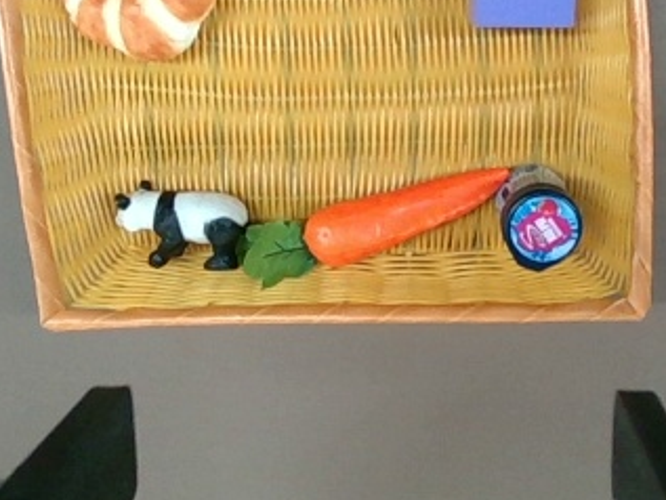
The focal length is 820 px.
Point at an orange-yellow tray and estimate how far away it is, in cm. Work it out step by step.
Position in the image: (639, 91)
Opposite edges: (8, 112), (650, 88)
Span in the image = sqrt((650 - 8)^2 + (112 - 88)^2) = 642 px
Physical span ≈ 39.7 cm
Depth = focal length * physical span / span in the image = 820 * 39.7 / 642 = 50.7 cm
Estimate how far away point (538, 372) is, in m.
0.588
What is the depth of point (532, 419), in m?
0.592
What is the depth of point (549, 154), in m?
0.558
